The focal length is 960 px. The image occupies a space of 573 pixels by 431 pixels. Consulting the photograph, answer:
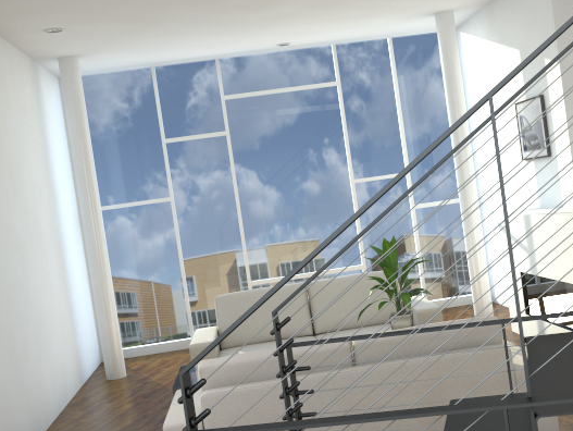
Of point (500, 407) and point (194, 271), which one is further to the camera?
point (194, 271)

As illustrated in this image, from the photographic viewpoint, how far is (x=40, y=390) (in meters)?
5.79

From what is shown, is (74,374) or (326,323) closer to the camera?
(326,323)

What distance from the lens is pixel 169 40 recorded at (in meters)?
7.08

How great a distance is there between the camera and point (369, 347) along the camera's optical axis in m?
3.94

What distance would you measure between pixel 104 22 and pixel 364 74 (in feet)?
9.50

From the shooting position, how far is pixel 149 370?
7.41 meters

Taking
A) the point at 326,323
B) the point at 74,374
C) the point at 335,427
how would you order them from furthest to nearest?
the point at 74,374
the point at 326,323
the point at 335,427

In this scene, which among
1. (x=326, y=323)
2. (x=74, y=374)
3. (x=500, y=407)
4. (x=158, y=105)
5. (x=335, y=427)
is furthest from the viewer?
(x=158, y=105)

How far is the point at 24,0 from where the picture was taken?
5.27 metres

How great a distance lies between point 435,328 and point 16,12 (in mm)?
3559

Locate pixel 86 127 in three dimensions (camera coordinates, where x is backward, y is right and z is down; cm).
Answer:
(-723, -147, -64)

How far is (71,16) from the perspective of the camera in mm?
5837

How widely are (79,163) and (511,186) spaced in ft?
10.7

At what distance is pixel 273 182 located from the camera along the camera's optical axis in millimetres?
8346

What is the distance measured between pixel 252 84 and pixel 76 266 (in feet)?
7.01

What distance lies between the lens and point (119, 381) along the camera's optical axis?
23.4 feet

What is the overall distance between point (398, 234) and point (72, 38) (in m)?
3.34

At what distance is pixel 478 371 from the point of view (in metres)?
3.89

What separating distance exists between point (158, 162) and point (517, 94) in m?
5.80

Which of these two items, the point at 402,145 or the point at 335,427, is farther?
the point at 402,145

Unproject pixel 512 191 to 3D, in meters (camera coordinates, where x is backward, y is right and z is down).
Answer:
(-7.33, 1.74, -0.19)

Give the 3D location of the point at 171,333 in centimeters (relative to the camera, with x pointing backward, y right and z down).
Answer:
(-831, -98, 101)
